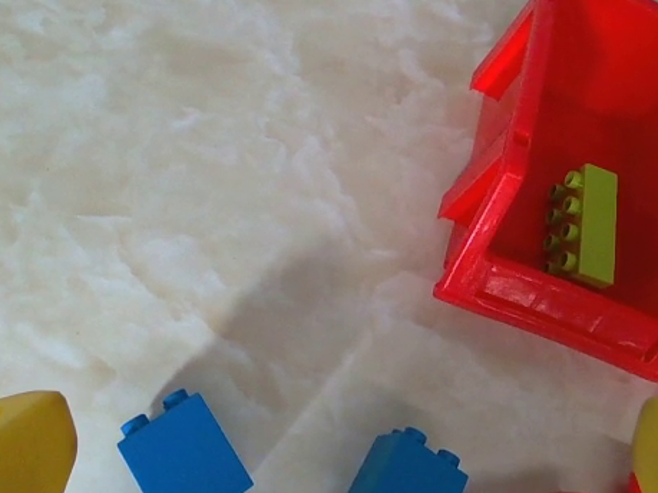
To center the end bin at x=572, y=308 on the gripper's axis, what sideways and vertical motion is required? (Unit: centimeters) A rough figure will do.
right 10 centimeters / down 7 centimeters
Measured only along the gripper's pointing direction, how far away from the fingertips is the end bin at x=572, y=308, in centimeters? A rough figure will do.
approximately 14 centimeters
